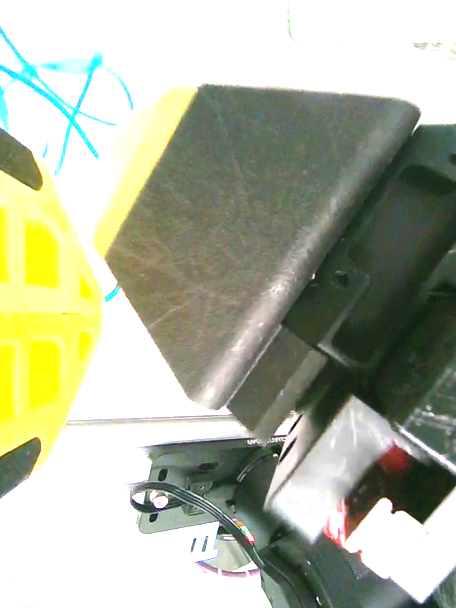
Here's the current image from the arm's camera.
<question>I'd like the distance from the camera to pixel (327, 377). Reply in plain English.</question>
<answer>Roughly 6.1 centimetres from the viewpoint.</answer>
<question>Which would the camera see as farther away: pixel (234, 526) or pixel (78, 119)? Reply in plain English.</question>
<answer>The more distant is pixel (234, 526).</answer>
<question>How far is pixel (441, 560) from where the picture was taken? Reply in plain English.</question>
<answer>About 4.8 centimetres from the camera.</answer>
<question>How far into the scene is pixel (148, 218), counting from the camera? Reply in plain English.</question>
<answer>Close to 6.3 centimetres.</answer>
